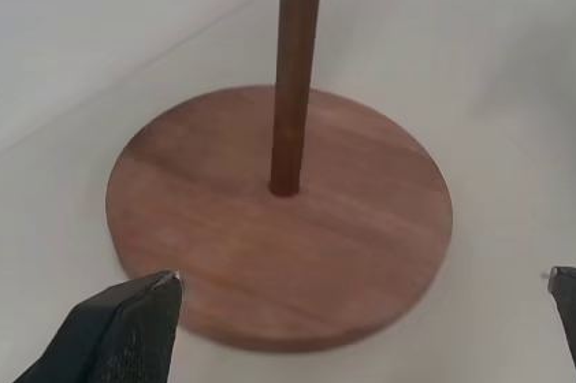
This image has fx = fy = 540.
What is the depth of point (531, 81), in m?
0.311
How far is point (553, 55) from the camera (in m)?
0.332
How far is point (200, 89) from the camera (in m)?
0.272
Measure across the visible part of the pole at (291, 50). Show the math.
Real span ≈ 1.1 cm
Edges: (278, 50), (312, 52)
Apparent span = √((312 − 278)² + (52 − 50)²) = 34 px
